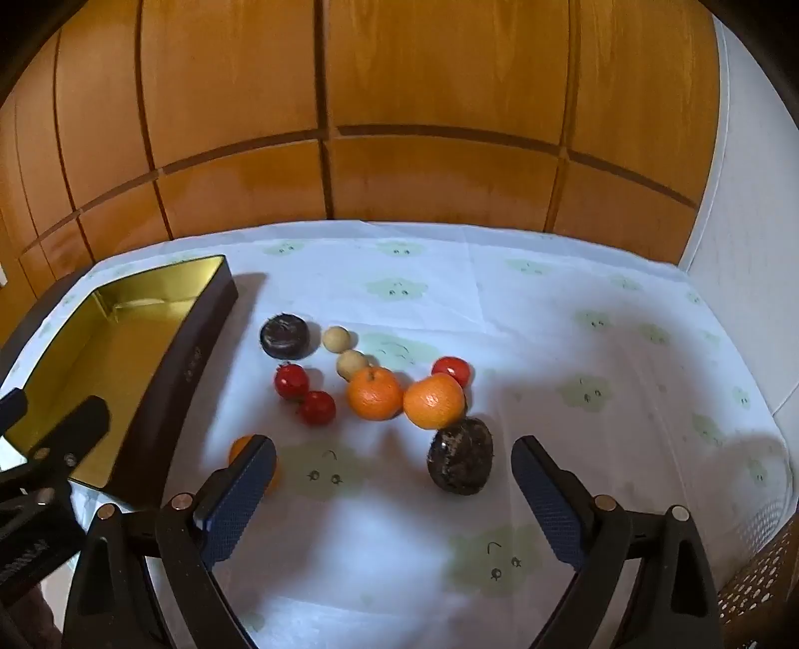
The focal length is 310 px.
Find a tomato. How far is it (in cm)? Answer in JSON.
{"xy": [450, 366], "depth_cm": 23.8}
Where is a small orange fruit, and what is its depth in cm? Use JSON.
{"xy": [434, 402], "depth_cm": 20.0}
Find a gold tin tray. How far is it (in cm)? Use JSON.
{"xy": [137, 343], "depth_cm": 27.4}
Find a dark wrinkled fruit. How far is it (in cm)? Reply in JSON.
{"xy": [462, 449], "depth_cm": 16.9}
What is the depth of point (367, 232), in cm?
44.7
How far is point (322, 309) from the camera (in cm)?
31.5
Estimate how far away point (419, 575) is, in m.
0.14
